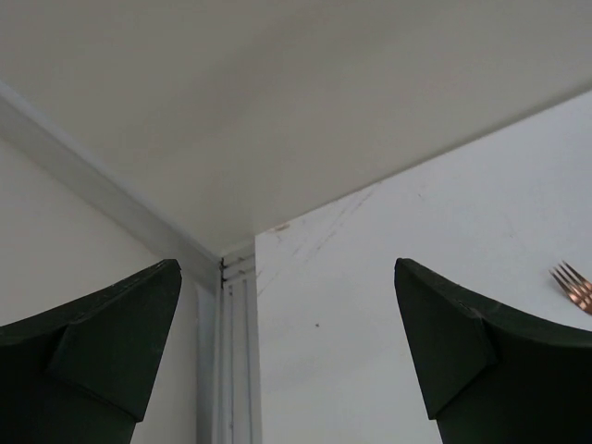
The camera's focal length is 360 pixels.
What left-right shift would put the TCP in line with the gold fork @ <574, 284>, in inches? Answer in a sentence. The left-right offset of the gold fork @ <574, 284> with respect to the end effector is 12 in to the right.
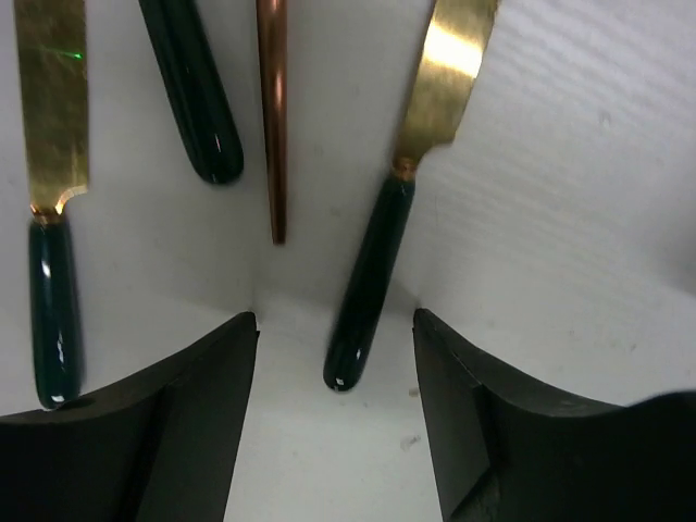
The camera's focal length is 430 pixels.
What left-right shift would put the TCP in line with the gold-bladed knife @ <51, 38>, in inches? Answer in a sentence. The left-right offset of the gold-bladed knife @ <51, 38> with respect to the end effector is 3 in to the left.
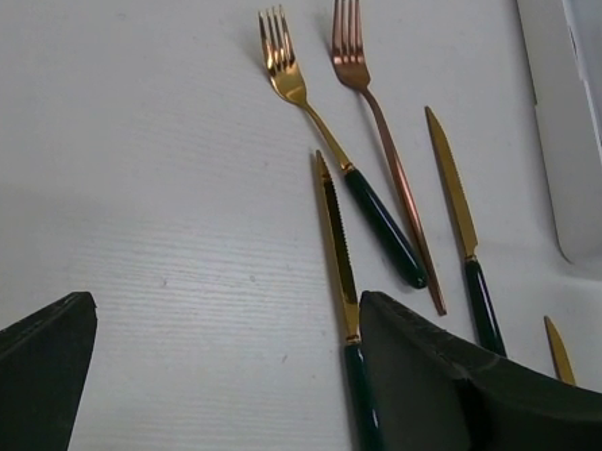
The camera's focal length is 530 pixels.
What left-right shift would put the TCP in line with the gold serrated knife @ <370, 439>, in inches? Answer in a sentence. The left-right offset of the gold serrated knife @ <370, 439> with respect to the end effector is 3 in to the right.
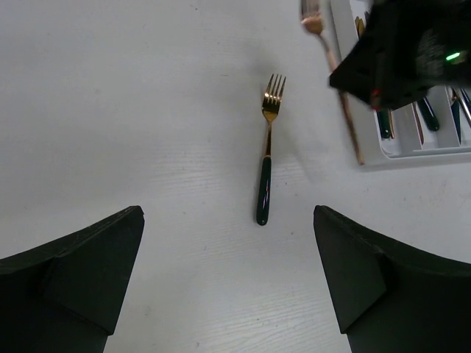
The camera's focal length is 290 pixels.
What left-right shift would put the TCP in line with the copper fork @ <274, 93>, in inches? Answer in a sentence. The left-right offset of the copper fork @ <274, 93> with respect to the end effector is 2 in to the right.
